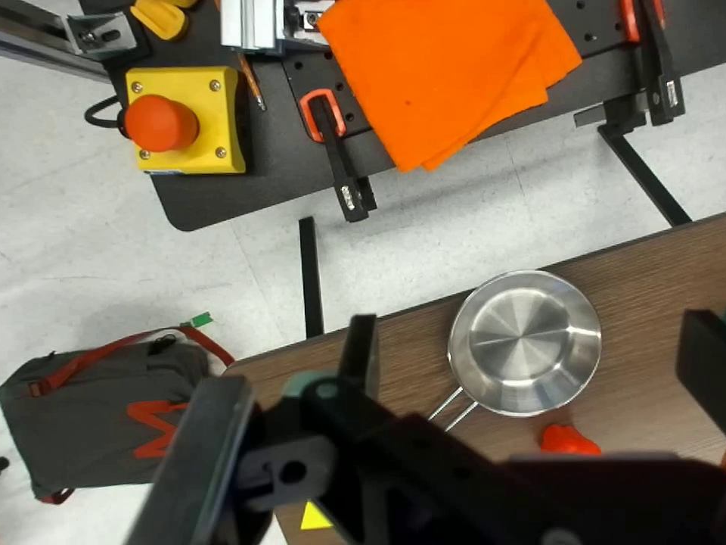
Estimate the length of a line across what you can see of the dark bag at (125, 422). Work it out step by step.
Real span ≈ 28.2 cm
Edges: (107, 344), (140, 483)
Span in the image = √((140 - 107)² + (483 - 344)²) = 143 px
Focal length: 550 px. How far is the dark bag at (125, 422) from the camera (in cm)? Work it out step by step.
Depth = focal length × real span / span in the image = 550 × 28.2 / 143 = 108.5 cm
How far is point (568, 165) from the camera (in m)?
1.158
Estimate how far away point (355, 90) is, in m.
0.466
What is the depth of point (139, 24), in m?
0.459
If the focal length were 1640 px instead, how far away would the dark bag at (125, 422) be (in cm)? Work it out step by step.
Depth = focal length × real span / span in the image = 1640 × 28.2 / 143 = 323.4 cm
